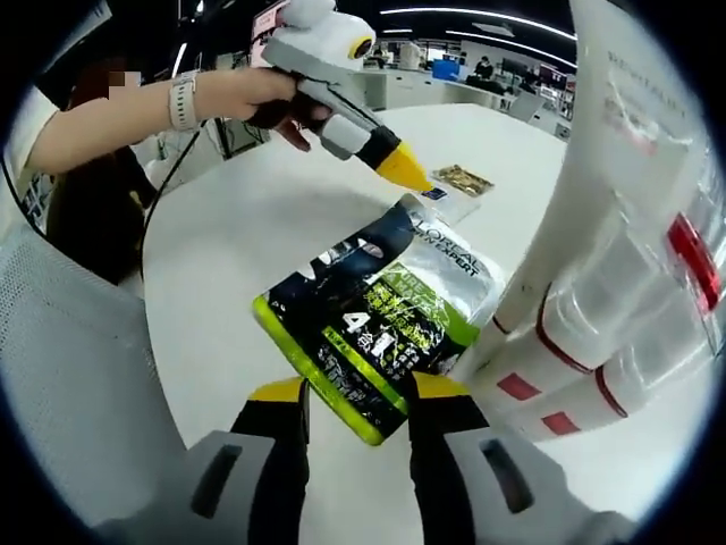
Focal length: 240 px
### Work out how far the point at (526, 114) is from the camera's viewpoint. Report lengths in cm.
Around 117.3 centimetres.

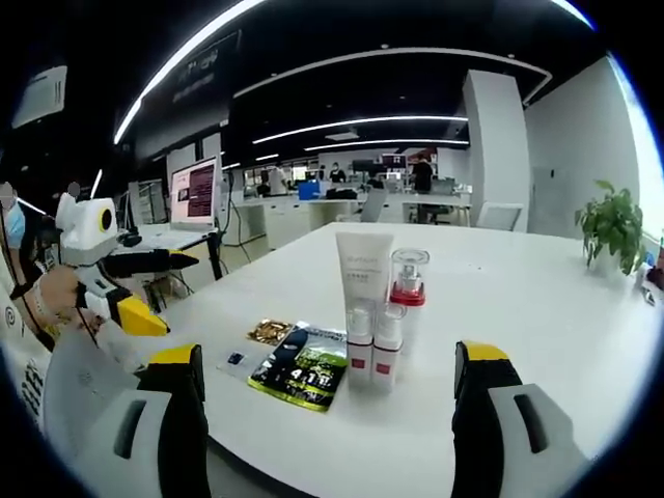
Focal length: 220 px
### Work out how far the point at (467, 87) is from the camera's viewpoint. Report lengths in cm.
Around 193.0 centimetres.

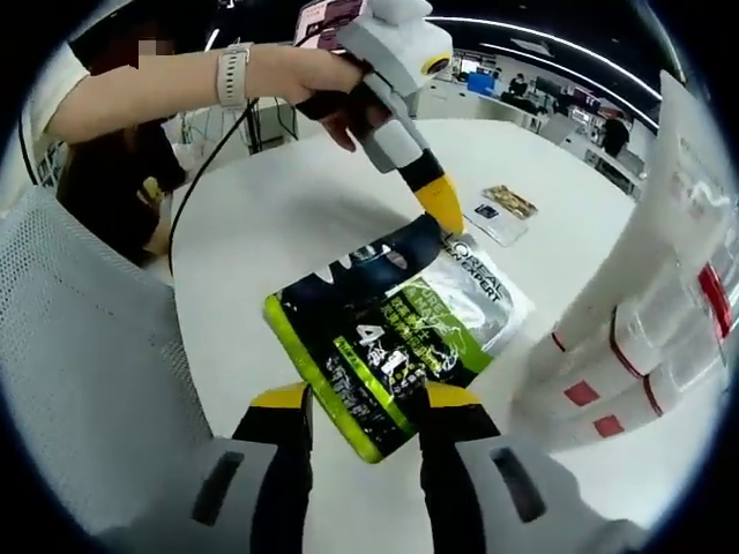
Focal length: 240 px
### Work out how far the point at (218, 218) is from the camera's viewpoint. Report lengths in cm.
Around 22.3 centimetres.

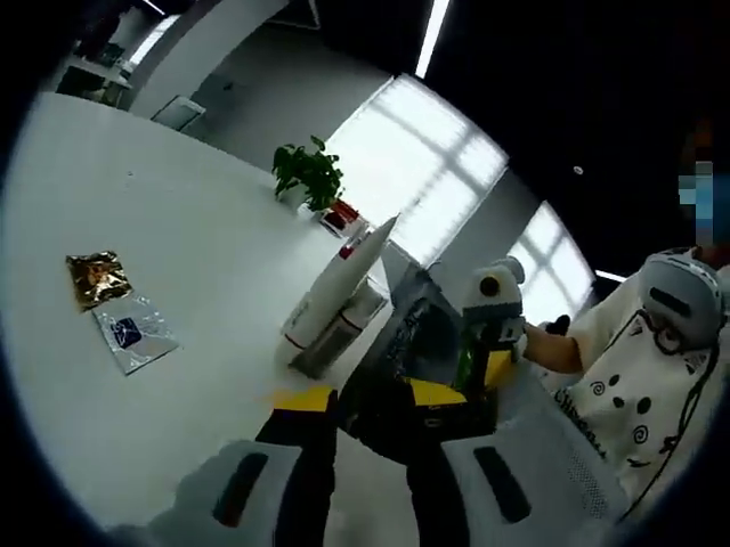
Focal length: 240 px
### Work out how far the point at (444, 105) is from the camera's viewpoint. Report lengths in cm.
Around 227.4 centimetres.

